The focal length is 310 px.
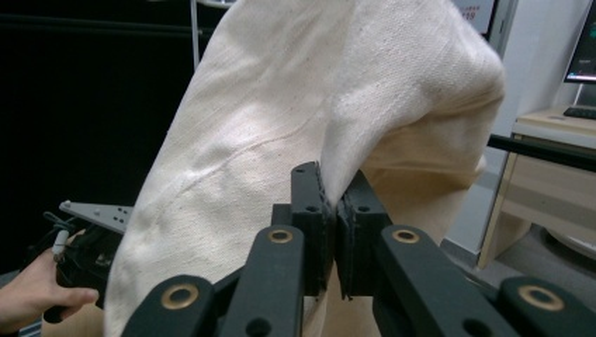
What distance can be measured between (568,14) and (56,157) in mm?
1853

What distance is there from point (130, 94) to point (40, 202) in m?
0.444

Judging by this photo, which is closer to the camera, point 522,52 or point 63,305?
point 63,305

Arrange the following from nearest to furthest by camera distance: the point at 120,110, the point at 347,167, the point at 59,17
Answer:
1. the point at 347,167
2. the point at 59,17
3. the point at 120,110

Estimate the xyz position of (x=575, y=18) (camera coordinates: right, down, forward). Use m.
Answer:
(1.071, -0.576, 1.174)

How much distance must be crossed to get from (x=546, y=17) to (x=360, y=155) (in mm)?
1369

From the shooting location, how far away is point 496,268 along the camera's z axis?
1.464 meters

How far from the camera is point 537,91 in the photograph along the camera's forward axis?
3.972ft

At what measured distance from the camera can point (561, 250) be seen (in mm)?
1621

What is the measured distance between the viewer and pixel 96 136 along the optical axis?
997 millimetres

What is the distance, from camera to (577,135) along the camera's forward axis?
3.383ft

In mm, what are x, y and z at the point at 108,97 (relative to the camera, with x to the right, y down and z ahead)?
(-610, -229, 982)

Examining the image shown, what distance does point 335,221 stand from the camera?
0.088m

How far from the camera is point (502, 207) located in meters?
1.357

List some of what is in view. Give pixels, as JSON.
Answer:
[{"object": "cloth", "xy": [331, 106]}]

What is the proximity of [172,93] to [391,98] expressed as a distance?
1117 millimetres

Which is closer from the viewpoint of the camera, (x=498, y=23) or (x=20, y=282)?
(x=20, y=282)

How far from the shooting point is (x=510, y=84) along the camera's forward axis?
45.59 inches
